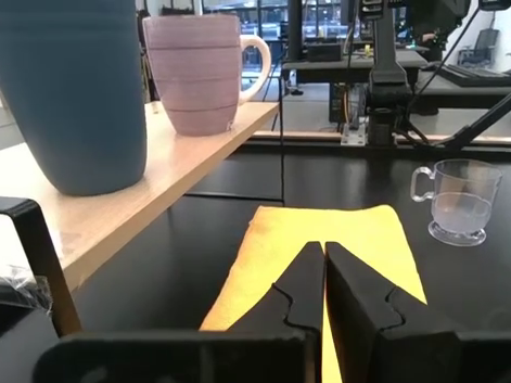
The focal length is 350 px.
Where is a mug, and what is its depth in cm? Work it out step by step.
Position in the image: (465, 179)
Endpoints: (441, 240), (461, 159)
Span in the image = sqrt((461 - 441)^2 + (240 - 159)^2) = 83 px
True span ≈ 10.4 cm
Distance from the camera = focal length * true span / span in the image = 350 * 10.4 / 83 = 43.9 cm
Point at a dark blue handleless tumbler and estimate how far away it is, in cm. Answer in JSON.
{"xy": [58, 43], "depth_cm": 16.6}
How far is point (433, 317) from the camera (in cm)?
6.2
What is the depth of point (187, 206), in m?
0.518
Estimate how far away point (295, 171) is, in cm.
63.1
